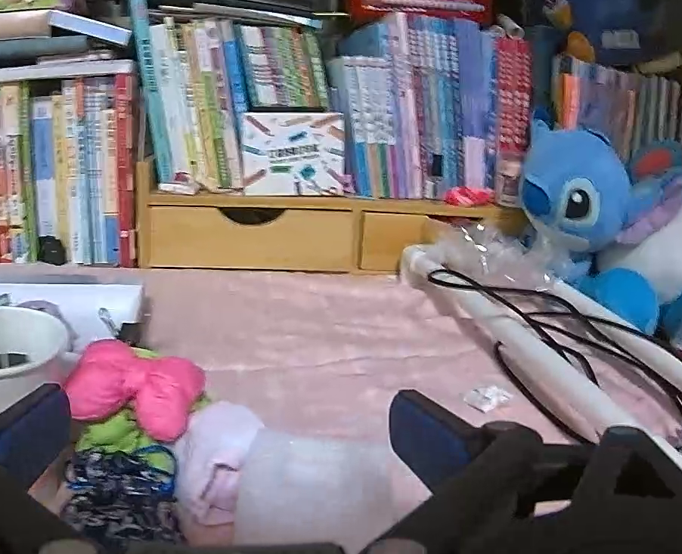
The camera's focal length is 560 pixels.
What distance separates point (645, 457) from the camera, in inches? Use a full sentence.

In this image, the depth of point (645, 457) is roughly 3.1 inches.

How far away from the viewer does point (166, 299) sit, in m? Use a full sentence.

The camera is separated from point (166, 299) by 0.513 meters.

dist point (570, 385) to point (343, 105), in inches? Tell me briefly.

Straight-line distance, point (570, 385) to point (343, 105): 16.9 inches.

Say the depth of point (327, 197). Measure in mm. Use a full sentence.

Point (327, 197) sits 628 millimeters from the camera.

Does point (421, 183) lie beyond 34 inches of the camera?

No

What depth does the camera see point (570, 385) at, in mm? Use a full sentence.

The camera sees point (570, 385) at a depth of 329 millimeters.

